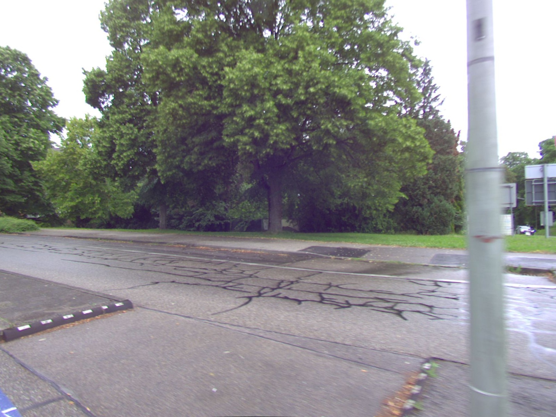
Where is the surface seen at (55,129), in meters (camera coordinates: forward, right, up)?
(38.78, -25.96, 8.93)

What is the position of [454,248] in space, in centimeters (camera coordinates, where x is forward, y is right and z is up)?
(1333, 653, -143)

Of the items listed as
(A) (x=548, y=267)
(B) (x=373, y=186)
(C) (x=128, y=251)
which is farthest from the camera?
(B) (x=373, y=186)

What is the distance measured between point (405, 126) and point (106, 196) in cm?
3139

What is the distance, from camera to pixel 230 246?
1476 centimetres

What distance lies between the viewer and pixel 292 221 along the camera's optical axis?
30.2 meters

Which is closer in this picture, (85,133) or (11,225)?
(11,225)

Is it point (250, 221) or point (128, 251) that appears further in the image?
point (250, 221)

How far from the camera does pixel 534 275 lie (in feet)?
28.7

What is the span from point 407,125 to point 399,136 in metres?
0.59

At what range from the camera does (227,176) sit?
22.9m

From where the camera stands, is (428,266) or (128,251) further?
(128,251)

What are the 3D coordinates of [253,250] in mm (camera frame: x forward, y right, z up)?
(13909, -994, -1624)

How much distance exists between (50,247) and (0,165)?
75.9ft

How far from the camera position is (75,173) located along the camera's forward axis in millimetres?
31239

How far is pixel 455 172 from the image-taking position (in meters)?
25.2

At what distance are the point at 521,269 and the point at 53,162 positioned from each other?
34631 millimetres

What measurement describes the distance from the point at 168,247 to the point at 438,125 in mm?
20735

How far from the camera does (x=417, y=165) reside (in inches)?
521

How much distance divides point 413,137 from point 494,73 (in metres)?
11.8

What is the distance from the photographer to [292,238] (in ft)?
55.8

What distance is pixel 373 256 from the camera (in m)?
12.2

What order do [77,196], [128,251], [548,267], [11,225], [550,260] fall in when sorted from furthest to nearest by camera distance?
[77,196]
[11,225]
[128,251]
[550,260]
[548,267]
